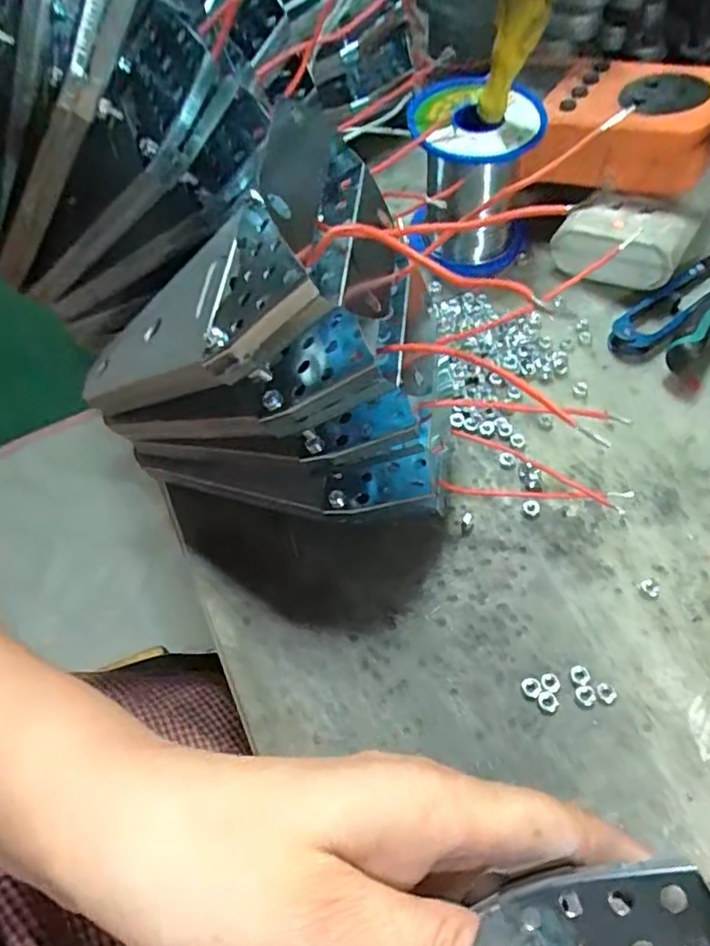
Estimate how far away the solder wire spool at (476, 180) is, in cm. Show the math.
Endpoints: (476, 75), (476, 277)
True span ≈ 10.4 cm
Span in pixels = 277 - 75 = 202 px
Focal length ≈ 610 px
Depth = focal length · true span / span in pixels = 610 · 10.4 / 202 = 31.4 cm
